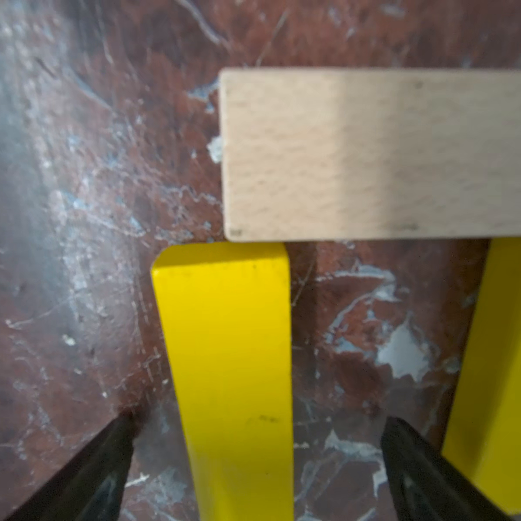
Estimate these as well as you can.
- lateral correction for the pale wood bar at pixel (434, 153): 0.033 m to the right
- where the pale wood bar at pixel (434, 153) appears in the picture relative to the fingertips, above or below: above
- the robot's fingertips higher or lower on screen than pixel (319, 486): higher
